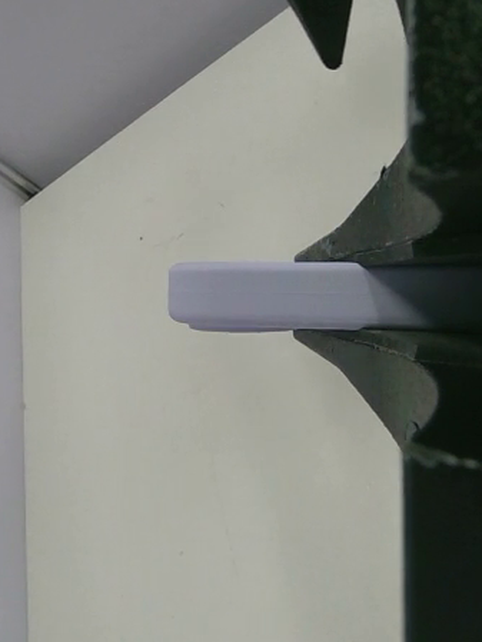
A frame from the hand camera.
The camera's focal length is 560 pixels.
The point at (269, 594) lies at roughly 19.0 inches from the camera.
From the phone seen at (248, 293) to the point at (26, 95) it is 35.8 inches.
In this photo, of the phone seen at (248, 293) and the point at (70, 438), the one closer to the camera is the phone seen at (248, 293).
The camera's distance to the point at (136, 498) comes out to 23.4 inches.
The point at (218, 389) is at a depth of 23.4 inches.
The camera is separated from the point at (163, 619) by 20.6 inches.
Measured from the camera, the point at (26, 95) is 34.2 inches away.
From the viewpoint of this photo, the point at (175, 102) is 33.6 inches away.
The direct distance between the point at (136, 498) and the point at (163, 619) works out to 4.7 inches.
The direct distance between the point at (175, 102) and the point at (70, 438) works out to 20.5 inches.
